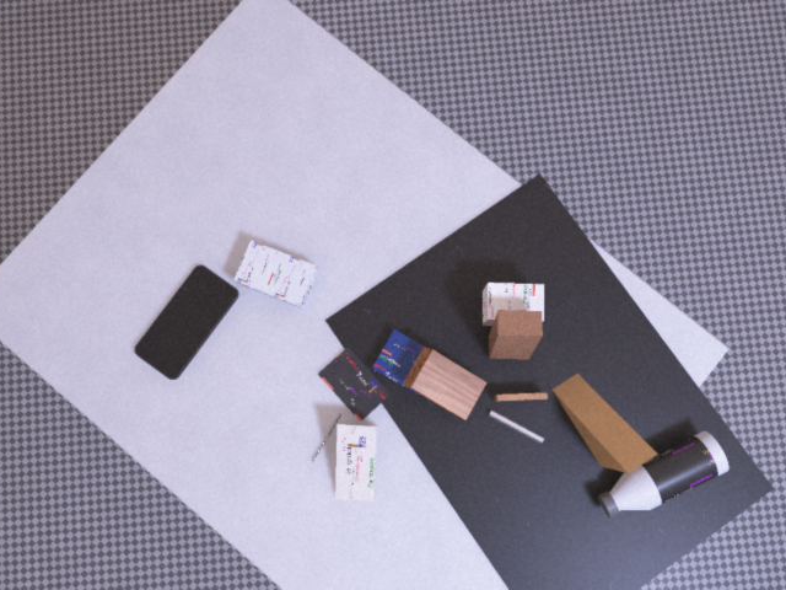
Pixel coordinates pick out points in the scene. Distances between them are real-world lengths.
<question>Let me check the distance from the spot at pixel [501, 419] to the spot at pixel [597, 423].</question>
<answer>13 cm</answer>
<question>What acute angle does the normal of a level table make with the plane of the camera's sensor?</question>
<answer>81°</answer>
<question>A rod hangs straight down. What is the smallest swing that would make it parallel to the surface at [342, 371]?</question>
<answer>90°</answer>
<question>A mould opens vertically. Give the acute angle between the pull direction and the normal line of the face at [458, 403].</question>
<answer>18°</answer>
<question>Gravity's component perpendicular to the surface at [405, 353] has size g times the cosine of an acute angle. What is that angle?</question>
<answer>0°</answer>
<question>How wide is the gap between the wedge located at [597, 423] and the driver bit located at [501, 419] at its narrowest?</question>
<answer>4 cm</answer>
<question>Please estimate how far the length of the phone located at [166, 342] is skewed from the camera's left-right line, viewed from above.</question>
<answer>55°</answer>
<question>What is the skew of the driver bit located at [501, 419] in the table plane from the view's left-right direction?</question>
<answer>28°</answer>
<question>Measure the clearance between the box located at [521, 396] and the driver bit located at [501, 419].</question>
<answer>1 cm</answer>
